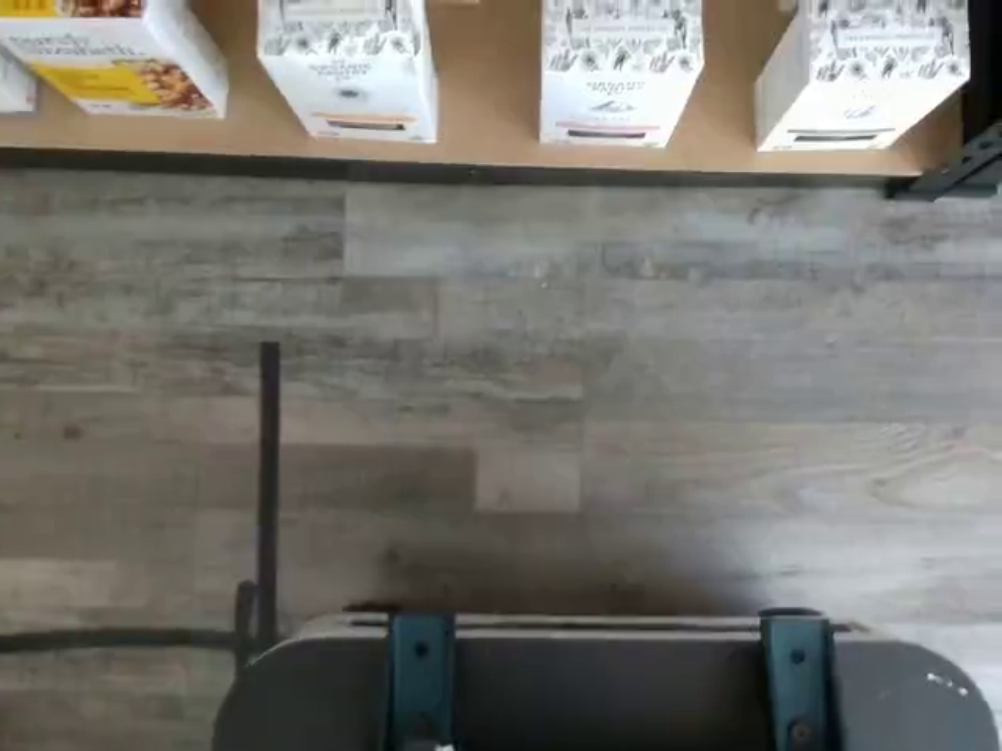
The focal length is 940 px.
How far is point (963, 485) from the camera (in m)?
0.938
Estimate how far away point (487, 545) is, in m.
0.938
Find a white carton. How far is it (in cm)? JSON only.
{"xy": [861, 69], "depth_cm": 71.0}
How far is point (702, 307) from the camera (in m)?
0.951
